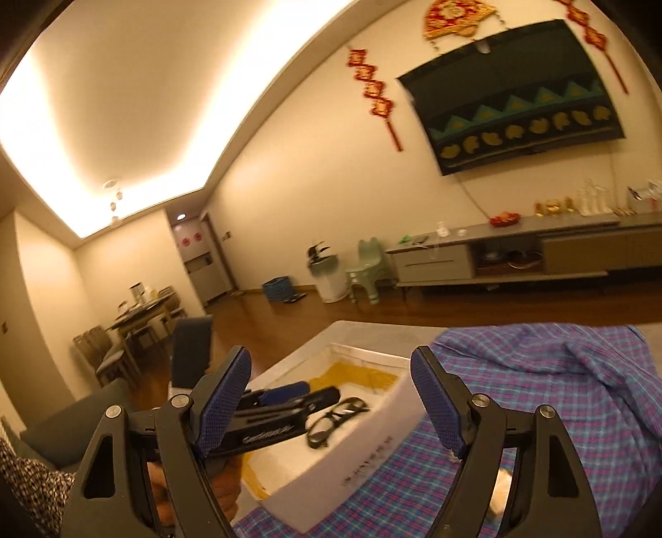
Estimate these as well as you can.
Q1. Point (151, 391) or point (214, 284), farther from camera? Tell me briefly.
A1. Between point (151, 391) and point (214, 284), the one lying at greater depth is point (214, 284).

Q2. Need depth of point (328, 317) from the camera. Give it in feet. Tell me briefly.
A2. From the lens, point (328, 317) is about 7.6 feet away.

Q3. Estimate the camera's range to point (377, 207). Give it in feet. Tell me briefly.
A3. Looking through the camera, point (377, 207) is about 7.0 feet away.

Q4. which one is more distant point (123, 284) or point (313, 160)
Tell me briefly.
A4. Of point (123, 284) and point (313, 160), the more distant from the viewpoint is point (123, 284).

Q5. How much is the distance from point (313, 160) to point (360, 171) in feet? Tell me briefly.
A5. A straight line from point (313, 160) to point (360, 171) would be 2.0 feet long.

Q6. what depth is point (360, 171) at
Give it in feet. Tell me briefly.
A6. The depth of point (360, 171) is 6.8 feet.

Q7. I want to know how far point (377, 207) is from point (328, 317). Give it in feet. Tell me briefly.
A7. The real-world distance between point (377, 207) and point (328, 317) is approximately 3.5 feet.

